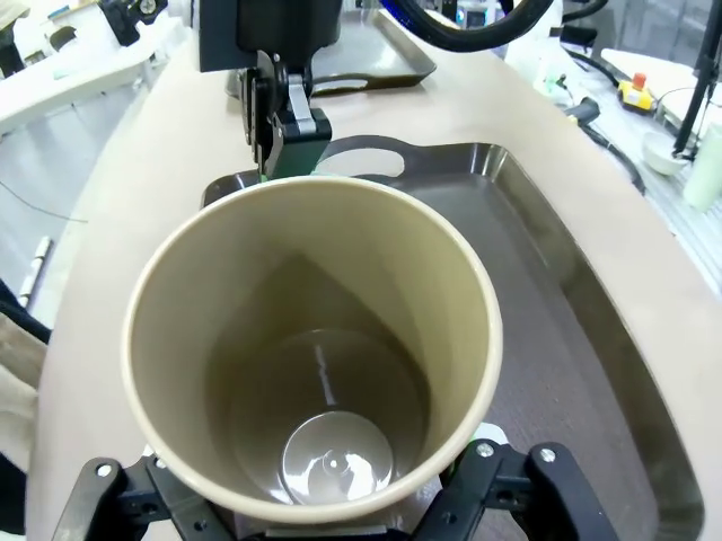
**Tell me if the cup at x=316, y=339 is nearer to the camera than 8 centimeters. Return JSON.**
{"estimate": false}

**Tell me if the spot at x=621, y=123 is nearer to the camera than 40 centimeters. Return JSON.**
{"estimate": false}

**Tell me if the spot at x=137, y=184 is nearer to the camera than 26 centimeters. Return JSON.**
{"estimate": false}

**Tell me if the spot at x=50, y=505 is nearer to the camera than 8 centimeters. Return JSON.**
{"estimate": false}

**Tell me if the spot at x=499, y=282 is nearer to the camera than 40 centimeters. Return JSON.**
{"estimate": true}

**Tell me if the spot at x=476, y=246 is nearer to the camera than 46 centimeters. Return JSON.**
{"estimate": true}

